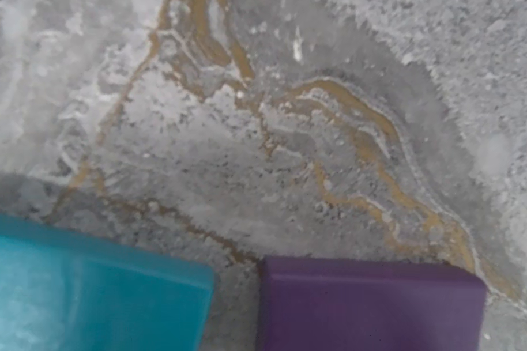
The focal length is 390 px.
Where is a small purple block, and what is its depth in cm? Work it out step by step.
Pixel: (367, 323)
Endpoints: (258, 322), (481, 329)
Apparent size = sqrt((481 - 258)^2 + (329 - 322)^2) = 223 px
Real size: about 6.3 cm
Distance = focal length * real size / apparent size = 390 * 6.3 / 223 = 11.0 cm
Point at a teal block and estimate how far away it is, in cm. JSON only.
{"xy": [56, 304], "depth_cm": 8.6}
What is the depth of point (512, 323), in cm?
13.1
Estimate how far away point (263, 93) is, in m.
0.105
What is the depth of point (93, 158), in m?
0.099
